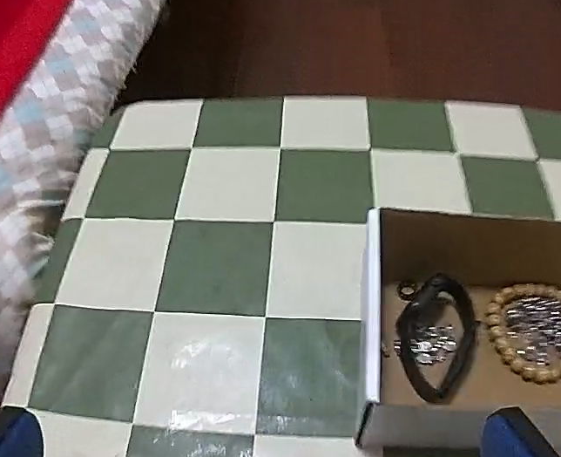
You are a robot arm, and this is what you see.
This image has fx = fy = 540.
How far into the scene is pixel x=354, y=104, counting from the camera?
485 mm
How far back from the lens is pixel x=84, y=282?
372 mm
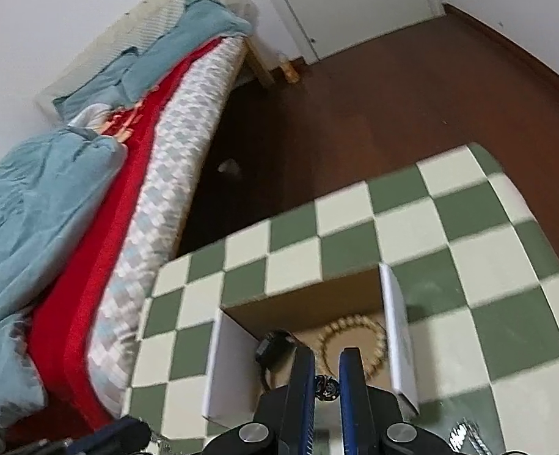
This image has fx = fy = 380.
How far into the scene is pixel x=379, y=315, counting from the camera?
365 mm
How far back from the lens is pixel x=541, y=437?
207 mm
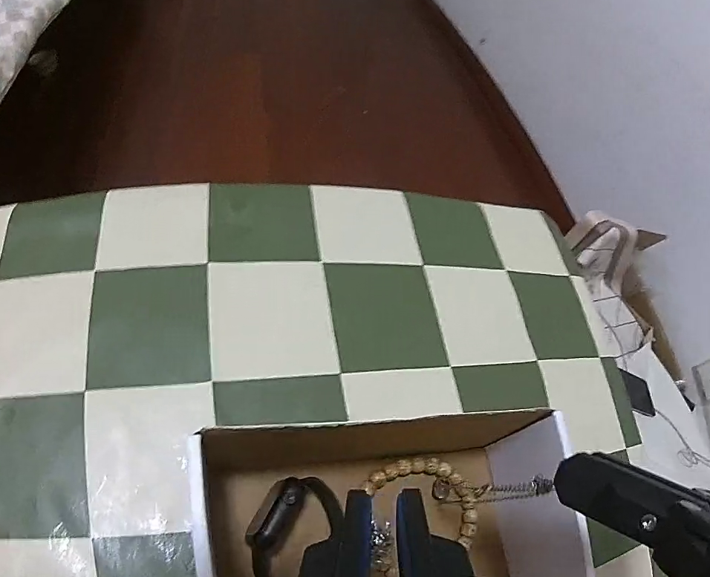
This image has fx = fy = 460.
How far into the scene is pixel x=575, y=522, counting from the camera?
185 mm
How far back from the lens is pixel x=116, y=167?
870 mm
